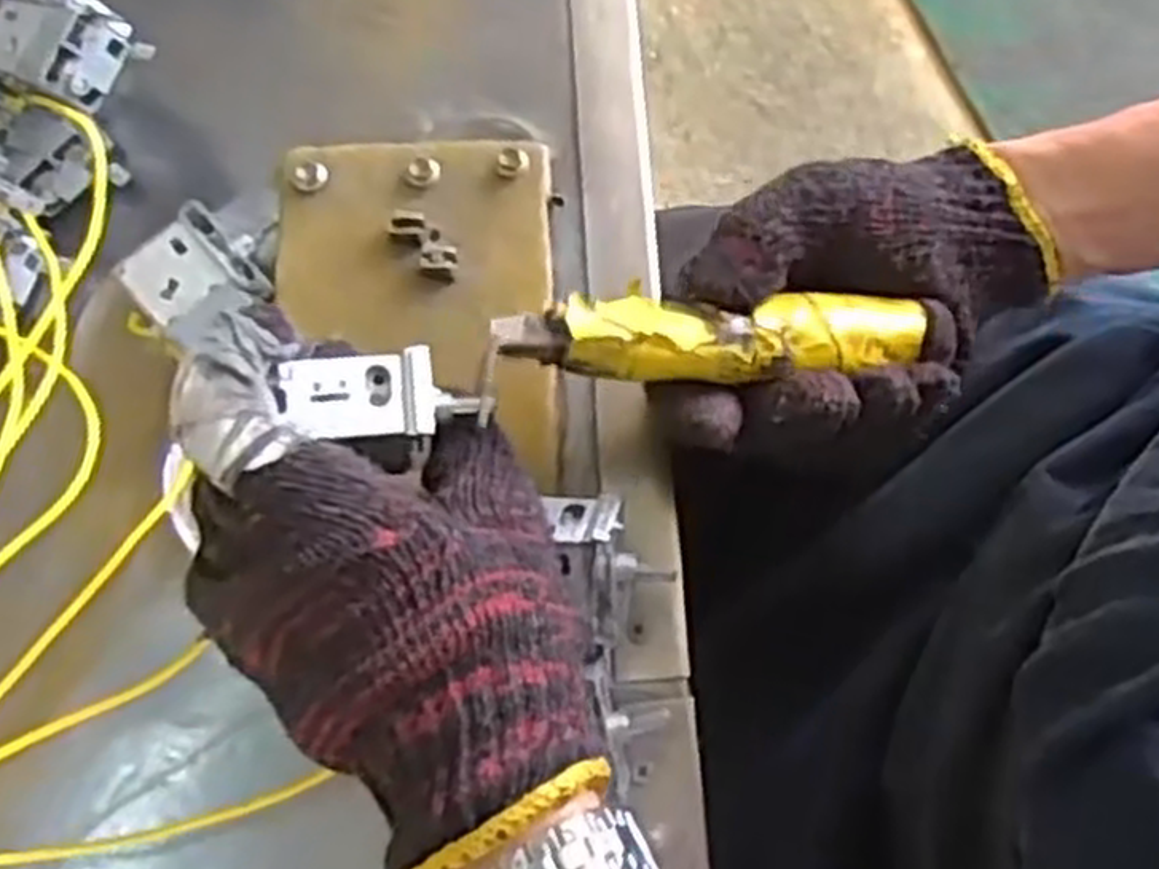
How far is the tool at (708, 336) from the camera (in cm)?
35.9
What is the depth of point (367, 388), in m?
0.315
